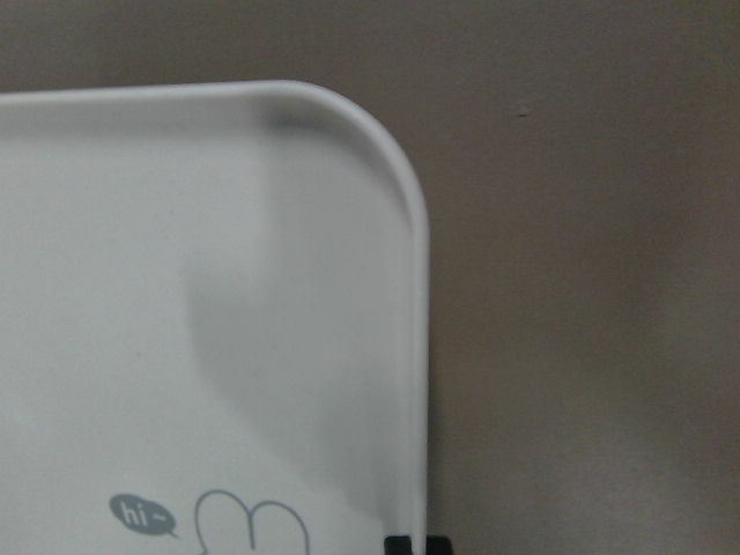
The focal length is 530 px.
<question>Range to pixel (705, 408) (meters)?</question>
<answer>around 0.231 m</answer>
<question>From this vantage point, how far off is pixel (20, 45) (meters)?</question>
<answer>around 0.286 m</answer>
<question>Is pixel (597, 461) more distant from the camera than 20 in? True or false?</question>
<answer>false</answer>
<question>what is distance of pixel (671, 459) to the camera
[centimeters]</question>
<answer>around 24.0 cm</answer>
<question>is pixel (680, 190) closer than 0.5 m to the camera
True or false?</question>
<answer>true</answer>
